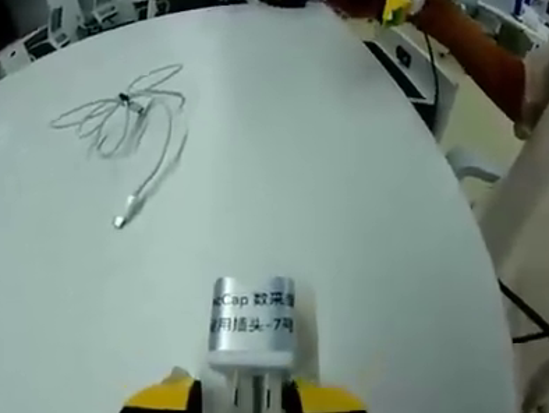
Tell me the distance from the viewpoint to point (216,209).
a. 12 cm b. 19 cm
b.
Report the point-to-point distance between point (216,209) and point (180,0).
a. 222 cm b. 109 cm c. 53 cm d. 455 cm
a.
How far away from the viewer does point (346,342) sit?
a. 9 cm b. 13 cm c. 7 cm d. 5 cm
b.
